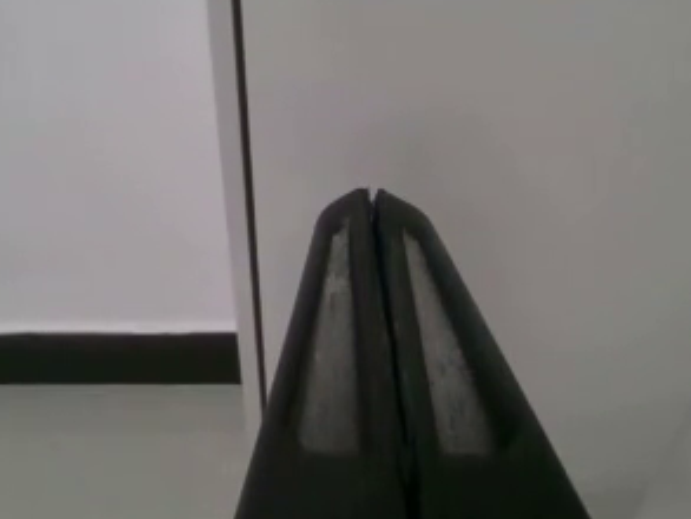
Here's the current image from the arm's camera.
Q: Looking at this photo, is pixel (237, 74) or pixel (689, 336) farther from where the picture was taken?
A: pixel (689, 336)
Q: Does pixel (538, 373) fall at a range of less than 930 millimeters from the camera?
A: yes
Q: Is the distance from the camera to pixel (152, 95) smaller than the distance from the camera to pixel (437, 50)?
A: no
Q: Not the pixel distance, the real one: how far is pixel (437, 50) from pixel (152, 95)?
A: approximately 402 millimeters
Q: the depth at pixel (262, 253)?
A: approximately 389 millimeters
Q: How far from the camera would you say pixel (621, 121) is?
A: approximately 355 millimeters
Q: how far is it pixel (262, 253) to pixel (538, 373)
A: approximately 189 millimeters
